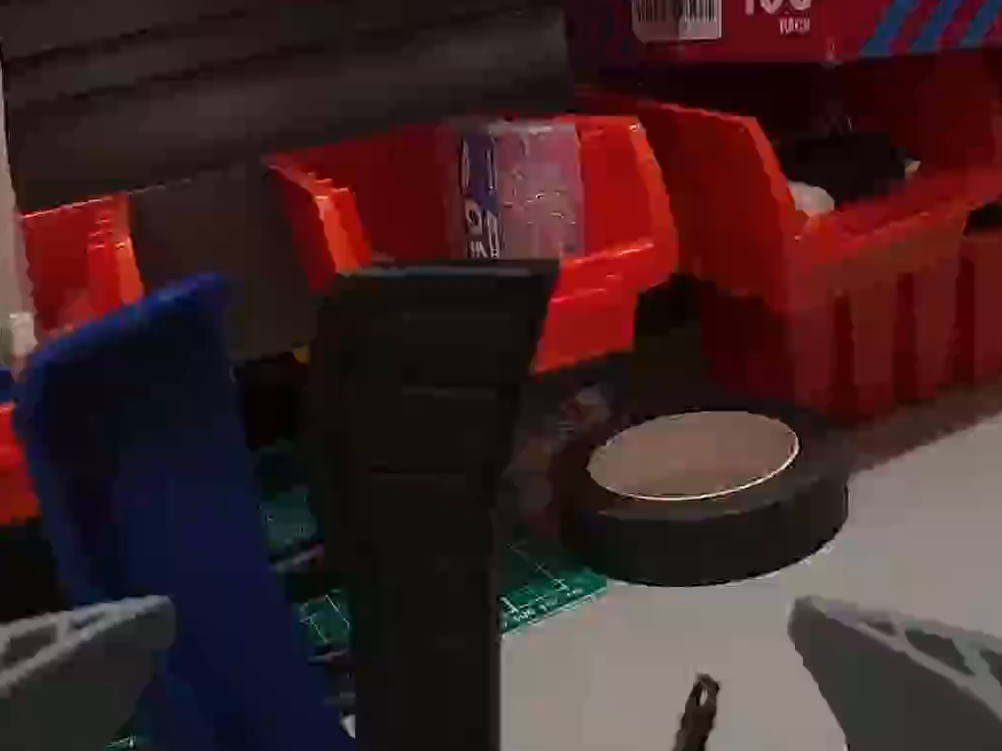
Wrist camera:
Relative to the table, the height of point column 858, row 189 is 11.3 cm.
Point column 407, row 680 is 11.2 cm above the table.
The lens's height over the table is 18.2 cm.
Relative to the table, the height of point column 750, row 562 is 0.0 cm.
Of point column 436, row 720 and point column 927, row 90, point column 927, row 90 is higher.
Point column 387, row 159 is 14.2 cm above the table.
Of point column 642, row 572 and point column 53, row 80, point column 642, row 572 is lower.
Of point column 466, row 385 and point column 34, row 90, point column 34, row 90 is higher.
